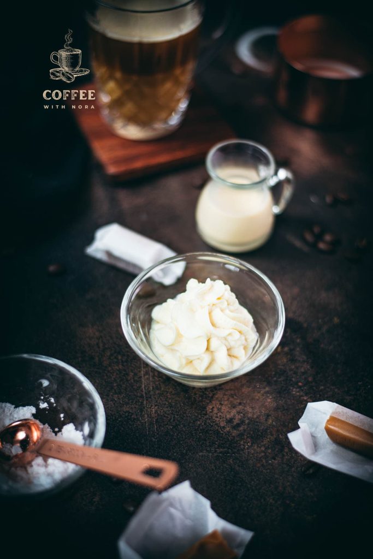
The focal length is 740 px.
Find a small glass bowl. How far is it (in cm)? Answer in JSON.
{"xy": [203, 270], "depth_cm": 45.9}
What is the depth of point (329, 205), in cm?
53.3
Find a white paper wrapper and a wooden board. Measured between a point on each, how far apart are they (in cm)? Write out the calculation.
White paper wrapper: pixel (132, 252), depth ≈ 47.8 cm
Wooden board: pixel (157, 149), depth ≈ 54.7 cm
Offset in the image plane ≈ 7.9 cm
Depth offset = 54.7 - 47.8 = 6.9 cm
Distance = √(offset in the image plane² + depth offset²) = √(7.9² + 6.9²) = 10.5 cm
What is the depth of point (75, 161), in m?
0.530
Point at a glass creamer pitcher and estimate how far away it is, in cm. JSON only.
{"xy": [240, 195], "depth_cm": 48.0}
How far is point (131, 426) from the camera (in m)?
0.421
